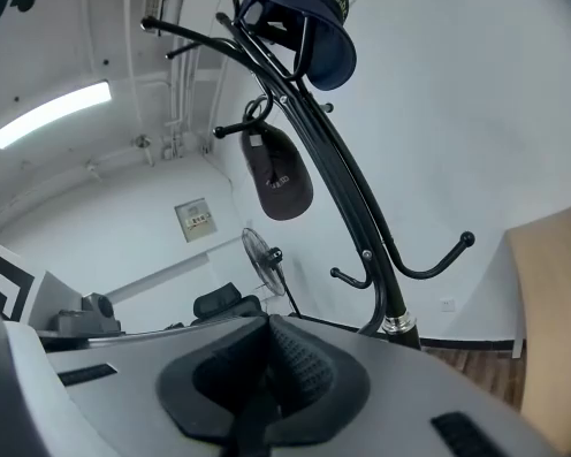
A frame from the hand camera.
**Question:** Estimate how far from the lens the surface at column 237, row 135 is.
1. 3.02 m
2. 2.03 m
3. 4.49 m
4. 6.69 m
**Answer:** 2. 2.03 m

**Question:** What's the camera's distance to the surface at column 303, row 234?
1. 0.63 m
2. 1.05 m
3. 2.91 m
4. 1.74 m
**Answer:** 4. 1.74 m

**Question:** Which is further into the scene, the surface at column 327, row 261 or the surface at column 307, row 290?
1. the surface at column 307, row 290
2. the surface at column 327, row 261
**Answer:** 1. the surface at column 307, row 290

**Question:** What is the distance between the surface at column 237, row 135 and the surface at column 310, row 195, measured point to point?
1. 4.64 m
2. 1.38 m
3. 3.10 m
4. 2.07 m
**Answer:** 4. 2.07 m

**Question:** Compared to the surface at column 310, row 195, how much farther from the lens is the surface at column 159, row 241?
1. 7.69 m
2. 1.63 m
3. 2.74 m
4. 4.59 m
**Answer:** 2. 1.63 m

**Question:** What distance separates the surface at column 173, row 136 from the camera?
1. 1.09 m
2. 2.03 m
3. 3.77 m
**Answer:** 2. 2.03 m

